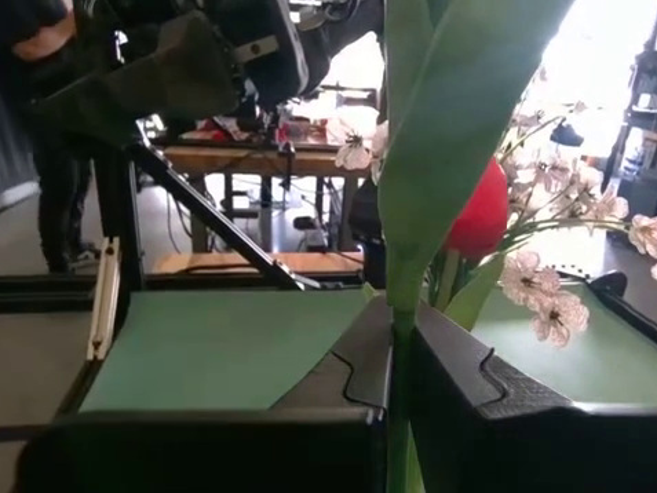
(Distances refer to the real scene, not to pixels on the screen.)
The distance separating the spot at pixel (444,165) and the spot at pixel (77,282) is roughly 70.5 cm.
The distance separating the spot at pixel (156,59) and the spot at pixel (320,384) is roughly 24.8 cm.
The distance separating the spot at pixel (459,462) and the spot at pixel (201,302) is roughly 62.9 cm.
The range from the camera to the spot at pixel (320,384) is 6.4 cm.
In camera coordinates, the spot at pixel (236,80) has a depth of 27.8 cm.
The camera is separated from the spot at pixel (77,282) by 67.0 cm.
